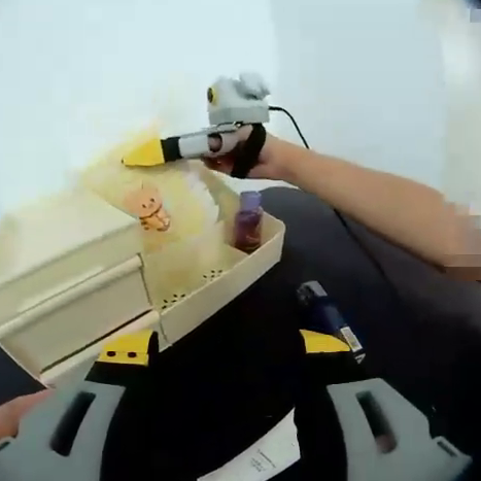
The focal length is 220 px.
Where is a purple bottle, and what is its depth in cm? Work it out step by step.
Pixel: (250, 214)
Opposite edges: (235, 221), (261, 222)
Span in the image = sqrt((261 - 235)**2 + (222 - 221)**2) = 26 px
Actual span ~ 3.5 cm
Depth = focal length * actual span / span in the image = 220 * 3.5 / 26 = 29.6 cm
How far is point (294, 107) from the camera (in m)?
0.555
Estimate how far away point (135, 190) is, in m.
0.250
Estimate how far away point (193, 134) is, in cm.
21.7
